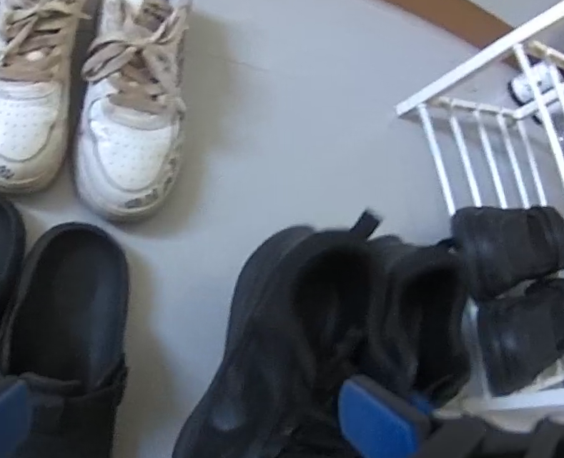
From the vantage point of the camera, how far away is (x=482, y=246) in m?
0.586

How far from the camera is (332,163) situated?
25.30 inches

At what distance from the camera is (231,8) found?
647mm

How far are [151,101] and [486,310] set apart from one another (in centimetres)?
44.7

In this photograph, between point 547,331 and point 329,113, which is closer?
point 547,331

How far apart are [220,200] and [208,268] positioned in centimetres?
7.6

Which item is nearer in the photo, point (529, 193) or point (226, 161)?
point (226, 161)

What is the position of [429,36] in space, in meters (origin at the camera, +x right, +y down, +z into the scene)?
(0.264, -0.328, 0.845)

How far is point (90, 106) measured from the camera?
0.453 meters

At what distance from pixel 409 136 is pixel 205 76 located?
30.6 cm

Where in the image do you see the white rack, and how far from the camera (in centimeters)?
(546, 56), 60.9 centimeters

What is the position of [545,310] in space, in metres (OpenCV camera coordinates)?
(0.331, 0.094, 0.591)

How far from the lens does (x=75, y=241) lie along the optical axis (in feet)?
1.416

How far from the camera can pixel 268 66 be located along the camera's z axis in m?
0.642

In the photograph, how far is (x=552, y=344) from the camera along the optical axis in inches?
23.01

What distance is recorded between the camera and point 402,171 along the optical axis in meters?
0.702

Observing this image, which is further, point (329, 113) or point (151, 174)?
point (329, 113)

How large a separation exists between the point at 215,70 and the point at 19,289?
34.6cm
